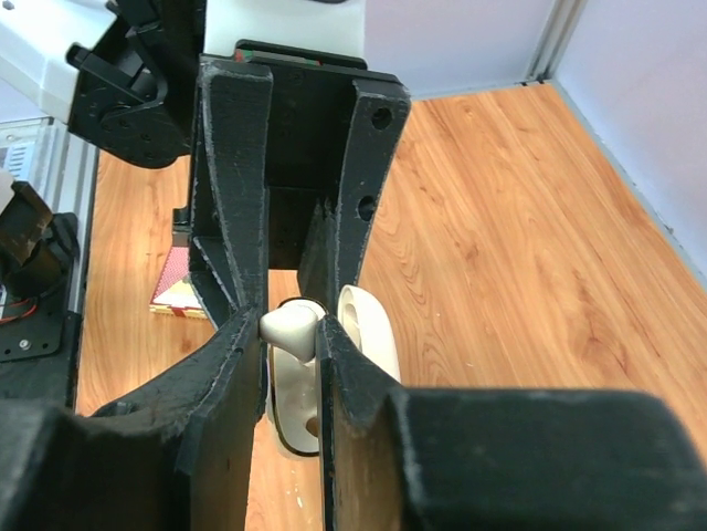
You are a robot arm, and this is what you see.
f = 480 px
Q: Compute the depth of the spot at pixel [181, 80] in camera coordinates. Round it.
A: Around 24 cm
